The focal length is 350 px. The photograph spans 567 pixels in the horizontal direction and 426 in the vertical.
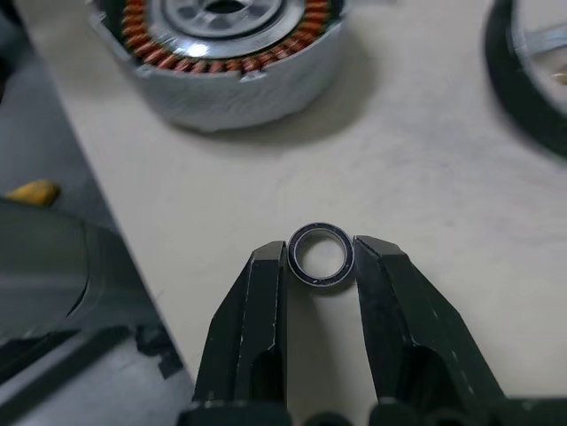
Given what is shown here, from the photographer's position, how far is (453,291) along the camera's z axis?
0.107 meters

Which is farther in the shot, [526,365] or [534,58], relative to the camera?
[534,58]

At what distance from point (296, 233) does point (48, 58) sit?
0.135m

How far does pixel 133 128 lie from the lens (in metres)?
0.135

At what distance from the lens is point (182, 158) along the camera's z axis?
0.423 feet

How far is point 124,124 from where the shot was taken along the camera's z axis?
0.447ft

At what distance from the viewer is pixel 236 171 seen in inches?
4.95

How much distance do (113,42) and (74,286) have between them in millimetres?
212

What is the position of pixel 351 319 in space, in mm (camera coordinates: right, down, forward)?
(21, 31, 103)

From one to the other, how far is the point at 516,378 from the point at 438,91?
10.4 centimetres

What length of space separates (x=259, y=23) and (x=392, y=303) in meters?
0.107

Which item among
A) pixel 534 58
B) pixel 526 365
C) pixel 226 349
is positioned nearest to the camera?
pixel 226 349

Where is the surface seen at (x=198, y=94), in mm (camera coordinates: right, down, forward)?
(-26, -39, 115)

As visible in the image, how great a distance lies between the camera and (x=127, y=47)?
0.407 ft

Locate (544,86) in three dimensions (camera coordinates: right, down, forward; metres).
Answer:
(0.088, -0.042, 0.116)

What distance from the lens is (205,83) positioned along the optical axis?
0.111 meters

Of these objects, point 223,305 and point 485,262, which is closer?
point 223,305

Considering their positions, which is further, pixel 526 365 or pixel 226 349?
pixel 526 365

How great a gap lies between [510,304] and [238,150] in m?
0.102

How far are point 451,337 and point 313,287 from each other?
0.050 m

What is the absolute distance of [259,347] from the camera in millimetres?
62

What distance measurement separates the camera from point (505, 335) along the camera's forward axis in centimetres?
10.2

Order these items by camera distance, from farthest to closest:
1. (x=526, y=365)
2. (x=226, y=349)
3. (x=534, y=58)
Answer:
(x=534, y=58) → (x=526, y=365) → (x=226, y=349)
